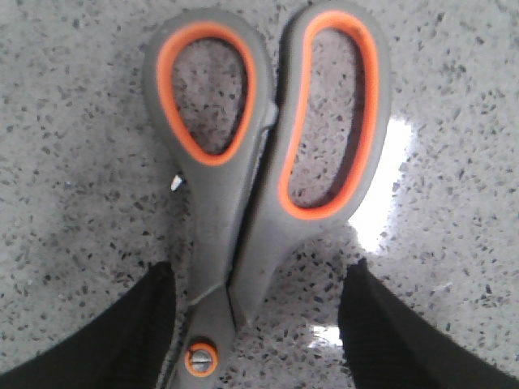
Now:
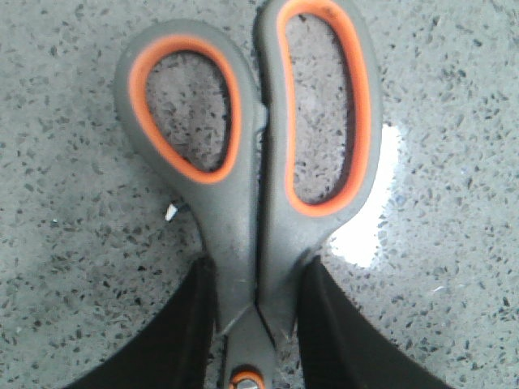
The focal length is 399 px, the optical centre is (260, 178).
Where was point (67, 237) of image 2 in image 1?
[79, 199]
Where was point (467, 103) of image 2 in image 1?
[465, 97]
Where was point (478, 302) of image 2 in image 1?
[462, 288]
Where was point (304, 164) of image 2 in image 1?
[304, 145]
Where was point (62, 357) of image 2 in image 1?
[69, 310]
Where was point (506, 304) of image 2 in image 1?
[488, 291]
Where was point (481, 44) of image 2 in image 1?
[483, 42]
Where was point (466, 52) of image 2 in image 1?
[468, 48]
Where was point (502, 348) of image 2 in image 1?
[482, 332]
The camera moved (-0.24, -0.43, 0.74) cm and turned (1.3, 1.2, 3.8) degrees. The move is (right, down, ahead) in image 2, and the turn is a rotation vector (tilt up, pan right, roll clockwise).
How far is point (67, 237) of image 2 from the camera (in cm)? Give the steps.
Match in image 1: (79, 199)
Lens distortion: small
Without the rotation = (79, 199) rotated by (-1.3, -1.2, -3.8) degrees = (71, 221)
Shift in y = 221 - 237 = -16 px
Pixels from centre = 221 - 178 = 43 px
Depth = (focal length * move down - pixels from centre * move ahead) / shift = (399 * (-0.43) - 43 * 0.74) / (-16) = (-171.57 - 31.82) / (-16) = -203.39 / (-16) = 12.7 cm
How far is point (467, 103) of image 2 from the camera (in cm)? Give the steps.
Match in image 1: (465, 97)
Lens distortion: small
Without the rotation = (465, 97) rotated by (-1.3, -1.2, -3.8) degrees = (448, 94)
Shift in x = 448 - 467 = -19 px
Pixels from centre = 448 - 260 = 188 px
Depth = (focal length * move right - pixels from centre * move ahead) / shift = (399 * (-0.24) - 188 * 0.74) / (-19) = (-95.76 - 139.12) / (-19) = -234.88 / (-19) = 12.4 cm
